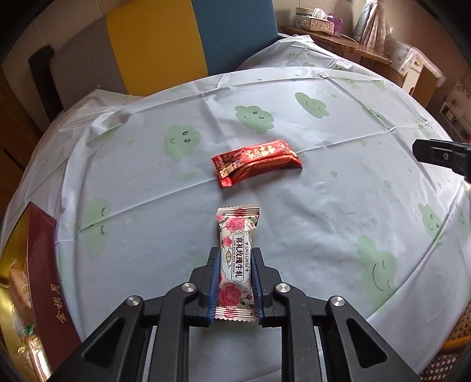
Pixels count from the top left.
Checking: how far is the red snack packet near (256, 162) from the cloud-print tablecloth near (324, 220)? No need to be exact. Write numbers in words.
Eight centimetres

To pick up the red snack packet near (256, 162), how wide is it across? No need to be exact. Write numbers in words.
Three centimetres

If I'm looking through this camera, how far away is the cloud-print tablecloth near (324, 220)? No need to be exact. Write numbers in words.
Fourteen centimetres

